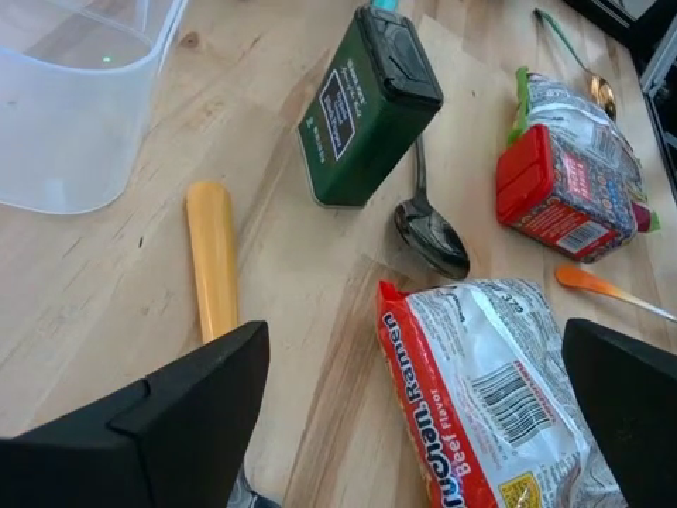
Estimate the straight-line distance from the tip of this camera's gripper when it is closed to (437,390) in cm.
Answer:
8.3

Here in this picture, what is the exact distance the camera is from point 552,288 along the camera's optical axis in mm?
295

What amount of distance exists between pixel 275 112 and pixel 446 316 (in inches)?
6.17

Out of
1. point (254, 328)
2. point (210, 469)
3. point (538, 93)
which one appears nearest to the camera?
point (210, 469)

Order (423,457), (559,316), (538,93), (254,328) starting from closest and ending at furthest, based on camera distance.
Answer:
1. (254,328)
2. (423,457)
3. (559,316)
4. (538,93)

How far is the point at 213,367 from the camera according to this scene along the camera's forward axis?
0.081 meters

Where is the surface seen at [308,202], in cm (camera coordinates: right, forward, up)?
(-1.6, 24.8, 2.8)

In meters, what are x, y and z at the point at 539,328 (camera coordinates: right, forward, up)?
(0.096, 0.211, -0.036)

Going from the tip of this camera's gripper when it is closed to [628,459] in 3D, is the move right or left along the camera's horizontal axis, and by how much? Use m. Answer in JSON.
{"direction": "right", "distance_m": 0.034}

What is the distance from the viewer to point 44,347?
16.8 centimetres

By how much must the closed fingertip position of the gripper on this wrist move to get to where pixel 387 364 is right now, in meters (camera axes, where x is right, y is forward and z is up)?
(0.004, 0.109, -0.033)

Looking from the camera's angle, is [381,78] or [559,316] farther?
[559,316]

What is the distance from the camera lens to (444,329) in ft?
0.633

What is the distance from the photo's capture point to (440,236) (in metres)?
0.255

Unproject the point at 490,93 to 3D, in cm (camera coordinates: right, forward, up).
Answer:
(13.3, 38.9, 14.0)

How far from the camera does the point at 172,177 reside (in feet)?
0.729

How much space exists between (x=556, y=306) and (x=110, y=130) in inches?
10.46

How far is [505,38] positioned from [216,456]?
501mm

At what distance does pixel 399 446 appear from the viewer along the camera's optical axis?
20.0 centimetres

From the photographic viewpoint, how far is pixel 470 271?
270 mm

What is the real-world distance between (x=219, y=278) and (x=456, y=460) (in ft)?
0.398

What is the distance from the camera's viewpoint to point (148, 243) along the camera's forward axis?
202mm

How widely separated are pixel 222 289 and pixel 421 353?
87mm

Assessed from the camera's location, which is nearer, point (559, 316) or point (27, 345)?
point (27, 345)

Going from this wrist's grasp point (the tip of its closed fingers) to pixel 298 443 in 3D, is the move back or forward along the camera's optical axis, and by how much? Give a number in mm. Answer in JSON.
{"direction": "forward", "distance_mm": 76}

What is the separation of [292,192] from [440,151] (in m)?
0.126

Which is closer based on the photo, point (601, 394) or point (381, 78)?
point (601, 394)
